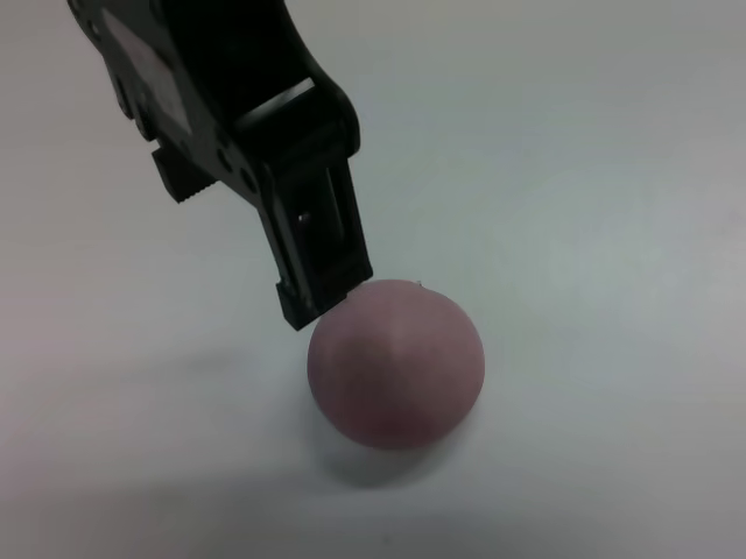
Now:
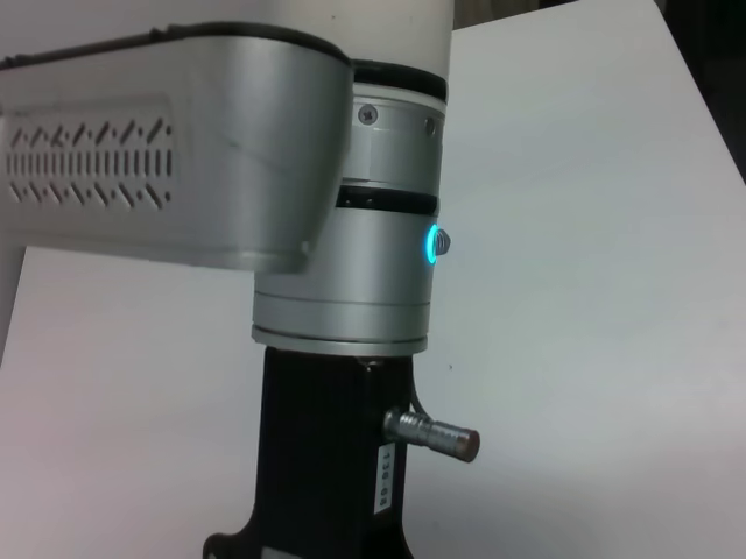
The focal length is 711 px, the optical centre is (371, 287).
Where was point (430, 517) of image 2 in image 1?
[376, 529]
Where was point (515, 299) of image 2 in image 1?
[524, 185]
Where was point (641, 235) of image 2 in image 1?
[730, 83]
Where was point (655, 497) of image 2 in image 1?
[728, 507]
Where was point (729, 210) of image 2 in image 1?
out of view
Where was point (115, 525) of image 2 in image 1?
out of view
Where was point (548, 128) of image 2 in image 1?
out of view
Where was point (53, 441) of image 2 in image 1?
out of view
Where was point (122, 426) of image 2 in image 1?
out of view
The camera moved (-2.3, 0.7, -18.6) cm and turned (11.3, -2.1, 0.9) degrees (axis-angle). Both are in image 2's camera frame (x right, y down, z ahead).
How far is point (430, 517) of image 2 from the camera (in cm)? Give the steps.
Match in image 1: (376, 529)
Lens distortion: small
With the camera's turn undone = (376, 529) rotated by (-11.3, 2.1, -0.9) degrees = (409, 699)
Disparity in y = 699 - 517 = 182 px
Pixels from centre = 699 - 287 = 412 px
Depth = (focal length * move down - pixels from centre * move ahead) / disparity = (711 * 0.7 - 412 * (-18.6)) / 182 = (497.7 - (-7663.2)) / 182 = 8160.9 / 182 = 44.8 cm
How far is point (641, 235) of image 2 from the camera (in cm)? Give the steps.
Match in image 1: (730, 83)
Lens distortion: small
With the camera's turn undone = (730, 83) rotated by (-11.3, 2.1, -0.9) degrees = (747, 220)
Disparity in x = 747 - 641 = 106 px
Pixels from centre = 747 - 371 = 376 px
Depth = (focal length * move right - pixels from centre * move ahead) / disparity = (711 * (-2.3) - 376 * (-18.6)) / 106 = (-1635.3 - (-6993.6)) / 106 = 5358.3 / 106 = 50.6 cm
